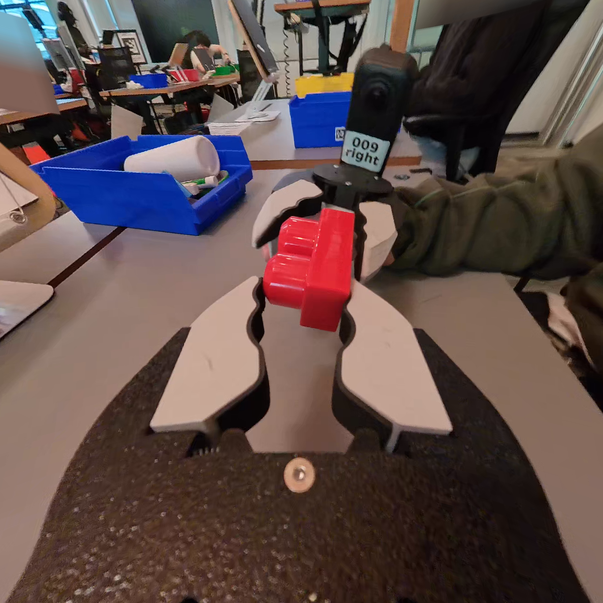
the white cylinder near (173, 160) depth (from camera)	466 mm
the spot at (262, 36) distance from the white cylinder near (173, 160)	953 mm
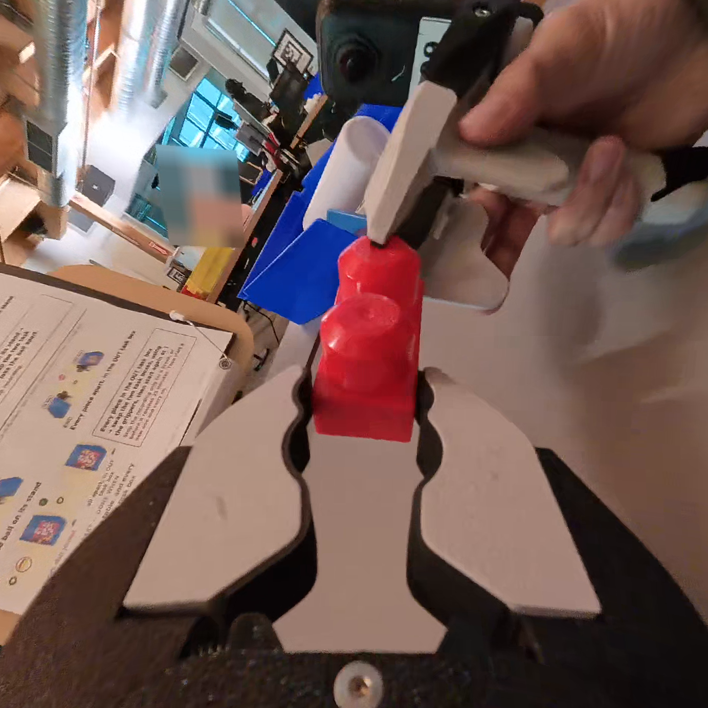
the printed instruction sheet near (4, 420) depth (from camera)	367 mm
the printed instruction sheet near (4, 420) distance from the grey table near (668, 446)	480 mm
